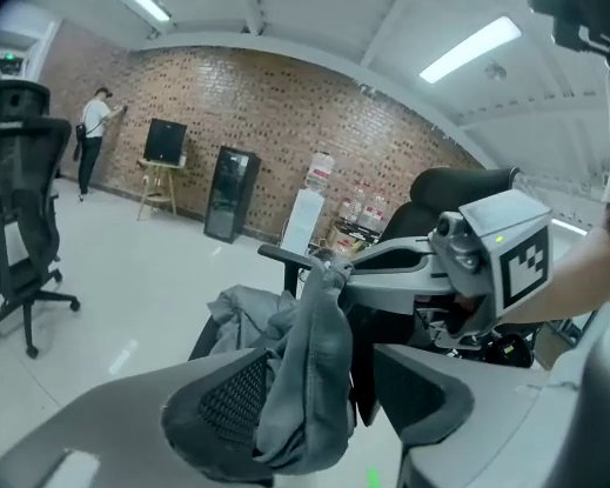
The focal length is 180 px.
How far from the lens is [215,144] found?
6.732 ft

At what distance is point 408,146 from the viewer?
2071mm

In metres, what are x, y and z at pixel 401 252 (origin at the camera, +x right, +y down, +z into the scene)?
(0.108, 0.008, 0.184)

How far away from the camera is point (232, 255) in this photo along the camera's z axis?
6.022ft

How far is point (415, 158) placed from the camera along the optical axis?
2122 millimetres

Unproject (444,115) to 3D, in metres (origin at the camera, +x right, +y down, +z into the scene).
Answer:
(2.003, -1.934, 1.882)

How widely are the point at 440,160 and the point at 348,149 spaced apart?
1424 millimetres

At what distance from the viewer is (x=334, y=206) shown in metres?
2.353

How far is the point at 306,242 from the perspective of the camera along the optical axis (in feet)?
7.160

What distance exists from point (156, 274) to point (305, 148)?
6.736 feet

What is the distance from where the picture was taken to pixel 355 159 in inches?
84.62

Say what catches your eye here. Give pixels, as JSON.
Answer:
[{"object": "person", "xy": [95, 118]}]

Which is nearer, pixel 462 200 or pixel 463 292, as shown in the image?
pixel 463 292

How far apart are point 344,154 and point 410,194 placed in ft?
6.116

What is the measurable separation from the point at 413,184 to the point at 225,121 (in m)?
2.411

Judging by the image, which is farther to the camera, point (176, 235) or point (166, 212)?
point (166, 212)

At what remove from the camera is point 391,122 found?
6.473ft

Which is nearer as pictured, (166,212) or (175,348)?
(175,348)
